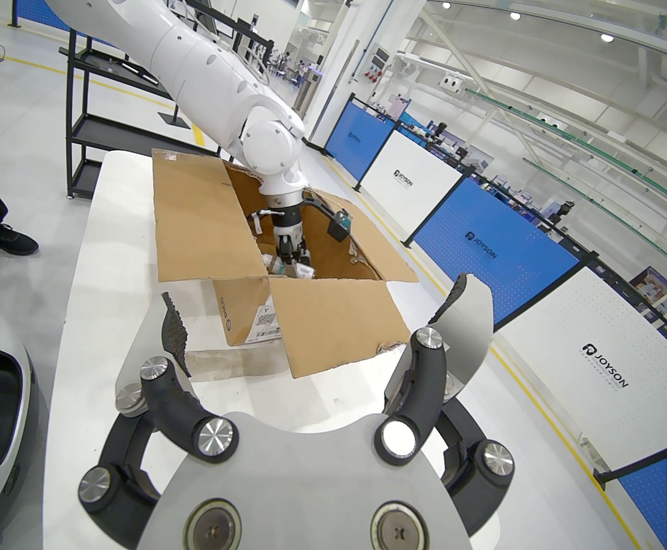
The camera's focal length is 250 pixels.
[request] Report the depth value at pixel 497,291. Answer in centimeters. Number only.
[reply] 253.9
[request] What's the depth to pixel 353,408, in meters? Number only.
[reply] 0.430
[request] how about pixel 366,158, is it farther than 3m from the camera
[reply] yes
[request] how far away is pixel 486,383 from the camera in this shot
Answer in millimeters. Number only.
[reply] 1926
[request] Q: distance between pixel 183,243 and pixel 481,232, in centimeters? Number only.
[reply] 316.7
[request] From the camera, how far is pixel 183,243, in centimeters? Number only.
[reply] 29.2
